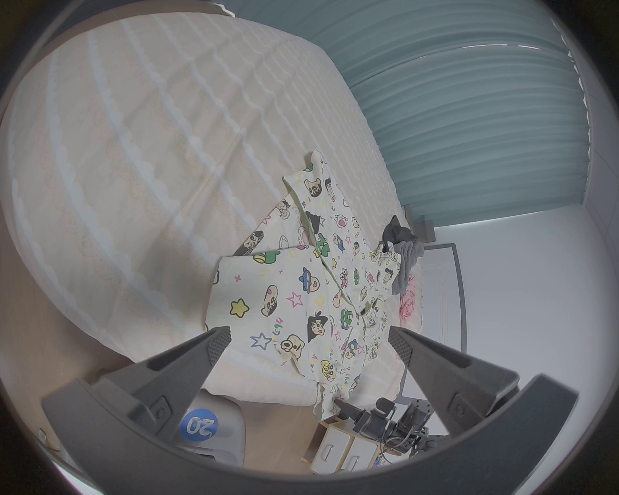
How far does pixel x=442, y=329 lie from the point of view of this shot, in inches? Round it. 39 inches
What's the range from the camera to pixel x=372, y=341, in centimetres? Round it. 47 centimetres
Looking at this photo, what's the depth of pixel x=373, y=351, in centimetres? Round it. 46 centimetres
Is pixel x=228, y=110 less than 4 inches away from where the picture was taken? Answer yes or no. No
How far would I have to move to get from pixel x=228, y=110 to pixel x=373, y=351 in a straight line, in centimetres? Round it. 69 centimetres
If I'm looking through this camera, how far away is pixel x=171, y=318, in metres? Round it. 0.13 metres
